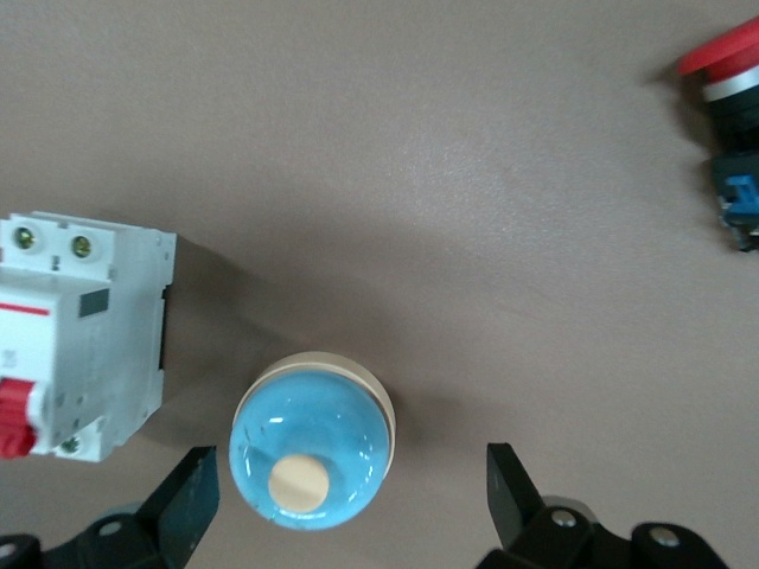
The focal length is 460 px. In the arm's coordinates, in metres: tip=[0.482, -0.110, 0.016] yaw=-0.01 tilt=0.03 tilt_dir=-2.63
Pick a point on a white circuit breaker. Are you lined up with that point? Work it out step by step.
White circuit breaker: pixel (83, 281)
Where the gripper would land: (351, 453)
Offset right in the image ≈ -0.077 m
Offset up in the image ≈ 0.065 m
Image right, in the arm's axes = (cos(yaw), sin(yaw)) = (cos(-0.01), sin(-0.01)) = (1.000, -0.010)
Image up, in the arm's axes = (-sin(yaw), cos(yaw)) = (0.010, 1.000)
Move = offset right · image right + offset up · image up = -0.077 · (1.000, -0.010) + 0.065 · (0.010, 1.000) = (-0.076, 0.066) m
New position = tip + move = (0.482, -0.110) + (-0.076, 0.066) = (0.406, -0.044) m
Length of the move = √((-0.076)² + 0.066²) = 0.101 m
Lined up (within 0.02 m)? 0.101 ≥ 0.02, so no
